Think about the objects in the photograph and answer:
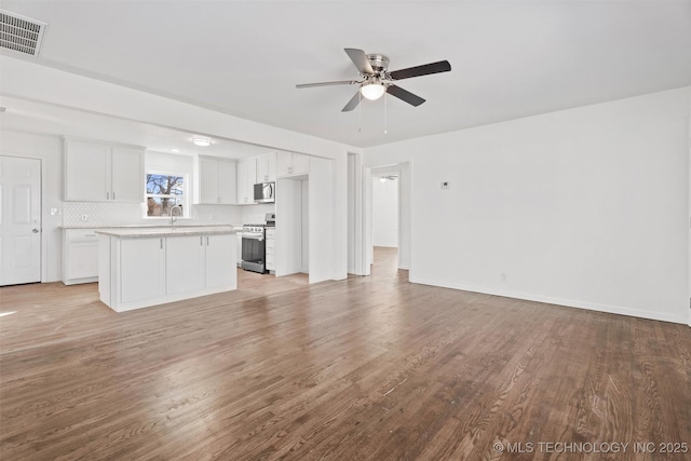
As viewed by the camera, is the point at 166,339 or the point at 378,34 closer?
the point at 378,34

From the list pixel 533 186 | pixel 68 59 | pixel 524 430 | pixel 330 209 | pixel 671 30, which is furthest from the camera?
pixel 330 209

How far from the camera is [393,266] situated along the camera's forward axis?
25.1ft

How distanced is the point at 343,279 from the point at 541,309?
10.4ft

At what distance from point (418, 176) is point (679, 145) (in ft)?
10.3

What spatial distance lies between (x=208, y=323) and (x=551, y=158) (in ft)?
15.3

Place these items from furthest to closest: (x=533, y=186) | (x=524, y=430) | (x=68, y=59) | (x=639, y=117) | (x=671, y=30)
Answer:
(x=533, y=186) → (x=639, y=117) → (x=68, y=59) → (x=671, y=30) → (x=524, y=430)

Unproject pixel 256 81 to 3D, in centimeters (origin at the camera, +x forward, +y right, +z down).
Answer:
(323, -89, -149)

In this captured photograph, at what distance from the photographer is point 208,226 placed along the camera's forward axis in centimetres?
747

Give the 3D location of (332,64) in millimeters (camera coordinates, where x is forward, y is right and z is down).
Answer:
(2871, -120, -1476)

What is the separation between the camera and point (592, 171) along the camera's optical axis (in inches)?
155

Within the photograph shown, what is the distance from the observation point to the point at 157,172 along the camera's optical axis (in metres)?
6.98

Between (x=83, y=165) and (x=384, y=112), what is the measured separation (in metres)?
5.39

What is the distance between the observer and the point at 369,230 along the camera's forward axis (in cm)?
672

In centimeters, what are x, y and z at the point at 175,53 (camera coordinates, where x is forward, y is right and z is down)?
(269, -142, -147)

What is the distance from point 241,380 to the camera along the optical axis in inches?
89.1

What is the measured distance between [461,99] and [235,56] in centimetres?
248

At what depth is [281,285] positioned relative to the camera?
5.48 m

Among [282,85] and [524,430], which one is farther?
[282,85]

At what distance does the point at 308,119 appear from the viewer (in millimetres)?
4469

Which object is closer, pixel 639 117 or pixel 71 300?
pixel 639 117

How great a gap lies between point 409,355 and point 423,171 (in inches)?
141

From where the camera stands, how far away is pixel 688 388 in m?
2.16
